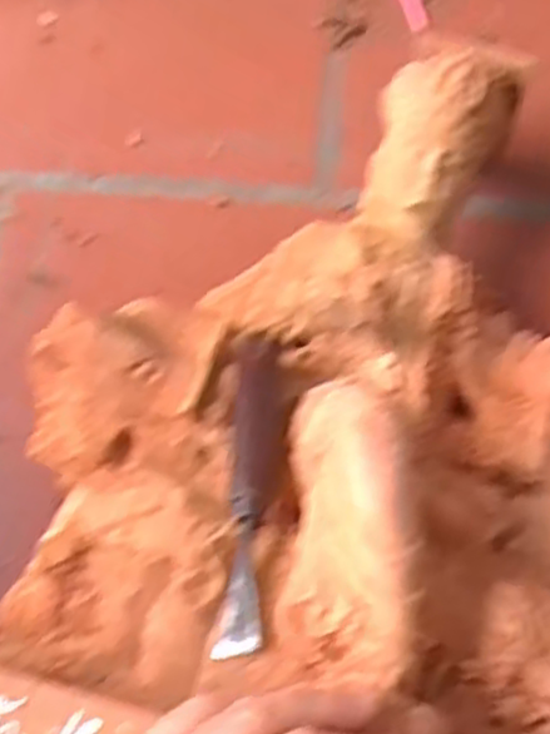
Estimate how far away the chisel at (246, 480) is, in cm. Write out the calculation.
Edges: (265, 338), (235, 657)
Physical size ≈ 15.4 cm
Size in pixels = √((265 - 235)² + (657 - 338)²) = 320 px
Focal length ≈ 890 px
Depth = focal length · physical size / size in pixels = 890 · 15.4 / 320 = 42.8 cm
